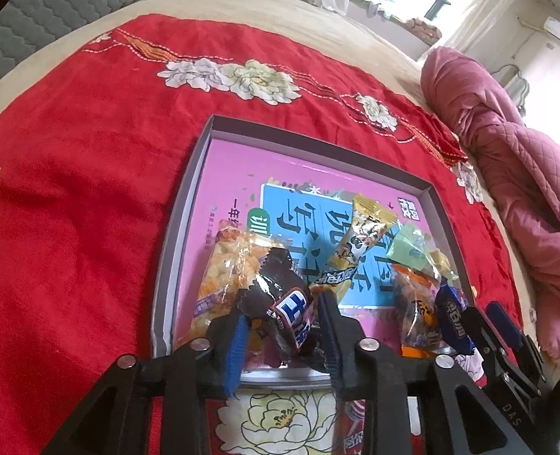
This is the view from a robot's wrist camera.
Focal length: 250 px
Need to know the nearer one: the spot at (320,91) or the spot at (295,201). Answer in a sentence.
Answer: The spot at (295,201) is in front.
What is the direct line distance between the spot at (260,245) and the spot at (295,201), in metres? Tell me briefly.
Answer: Straight line: 0.085 m.
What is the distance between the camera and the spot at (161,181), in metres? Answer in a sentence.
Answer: The spot at (161,181) sits about 0.191 m away.
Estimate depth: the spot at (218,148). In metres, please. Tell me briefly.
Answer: 0.238 m from the camera.
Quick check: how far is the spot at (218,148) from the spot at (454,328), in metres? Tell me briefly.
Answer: roughly 0.270 m
